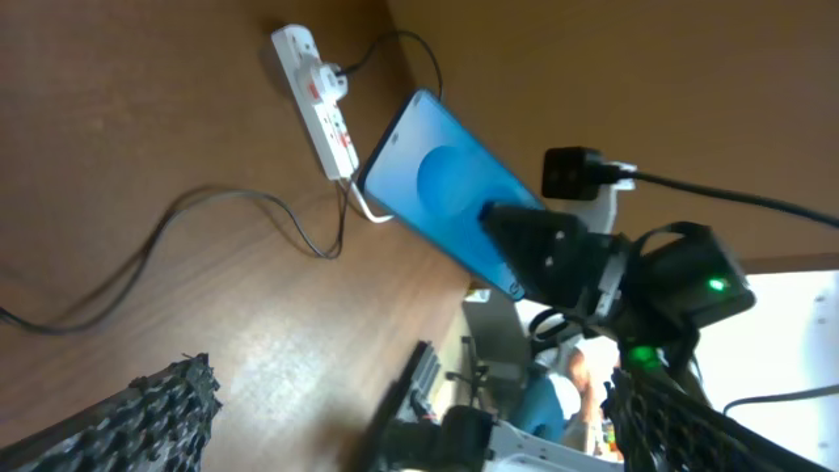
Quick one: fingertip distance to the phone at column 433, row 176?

0.184 m

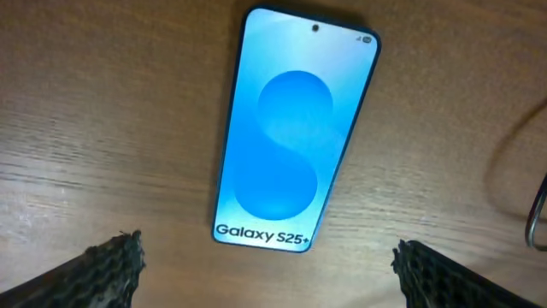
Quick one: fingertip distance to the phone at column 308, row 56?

0.103 m

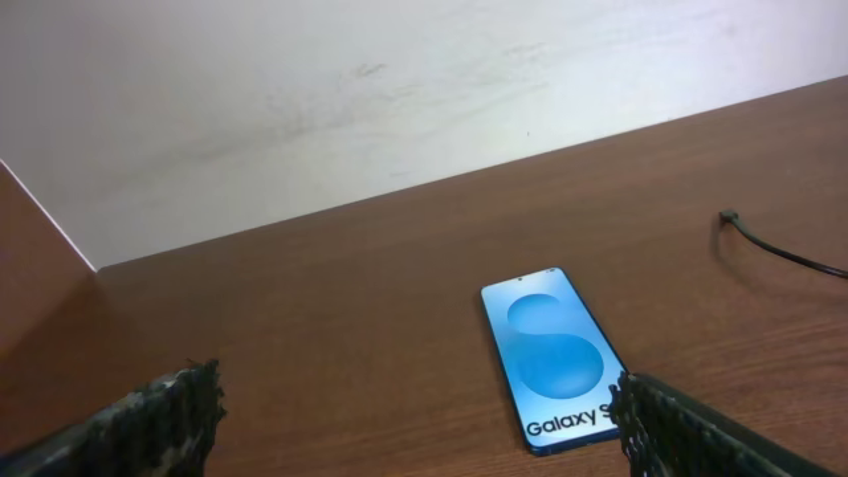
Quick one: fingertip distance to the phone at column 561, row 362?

0.221 m

